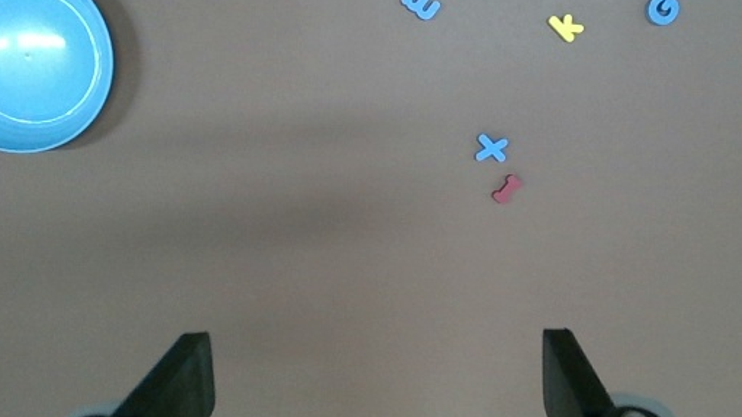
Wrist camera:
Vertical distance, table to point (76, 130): 25 millimetres
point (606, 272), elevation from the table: 0 millimetres
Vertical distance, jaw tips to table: 442 millimetres
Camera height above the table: 596 millimetres
